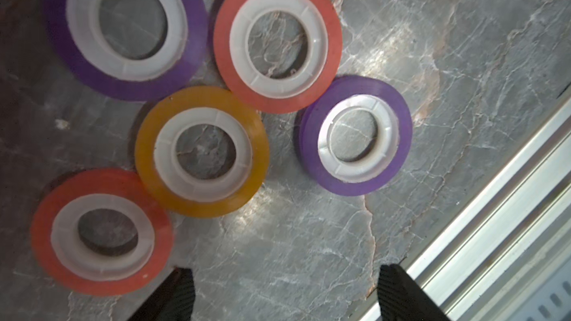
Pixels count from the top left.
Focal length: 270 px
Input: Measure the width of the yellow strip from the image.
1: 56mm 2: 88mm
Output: 1
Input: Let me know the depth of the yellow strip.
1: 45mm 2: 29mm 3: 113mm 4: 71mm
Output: 3
